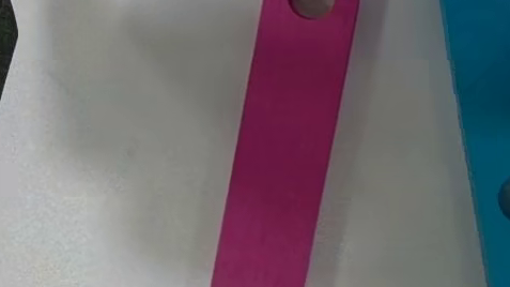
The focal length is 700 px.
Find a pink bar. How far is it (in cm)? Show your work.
Location: (302, 48)
Edge pixels: (231, 177), (321, 193)
Size in the image = sqrt((321 - 231)**2 + (193 - 177)**2) = 91 px
Real size ~ 1.7 cm
Depth = focal length * real size / size in the image = 700 * 1.7 / 91 = 13.1 cm
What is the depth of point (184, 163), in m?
0.14
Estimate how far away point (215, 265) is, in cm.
13.6
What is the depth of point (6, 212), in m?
0.15
